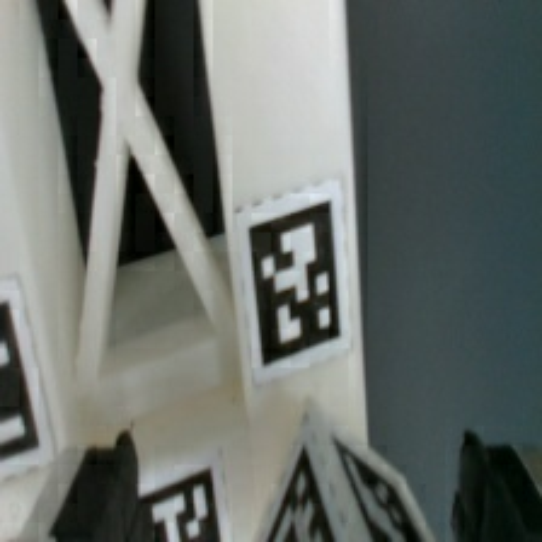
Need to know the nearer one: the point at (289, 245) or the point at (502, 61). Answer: point at (289, 245)
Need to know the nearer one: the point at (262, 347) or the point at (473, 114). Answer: point at (262, 347)
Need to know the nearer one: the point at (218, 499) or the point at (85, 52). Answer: point at (218, 499)
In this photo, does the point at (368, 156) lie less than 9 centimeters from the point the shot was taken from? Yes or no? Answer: no
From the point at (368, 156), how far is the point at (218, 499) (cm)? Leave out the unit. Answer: 13
